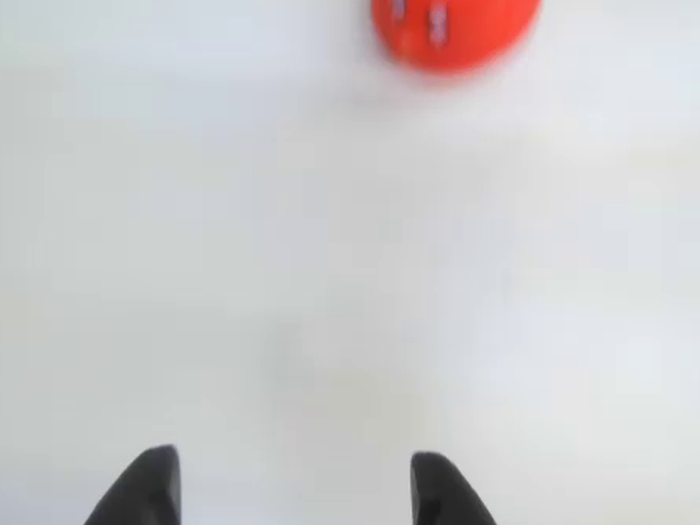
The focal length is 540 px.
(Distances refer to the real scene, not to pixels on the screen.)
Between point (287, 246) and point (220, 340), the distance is 4 cm.
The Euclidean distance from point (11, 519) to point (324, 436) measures 11 cm.
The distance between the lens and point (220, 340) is 19 cm.
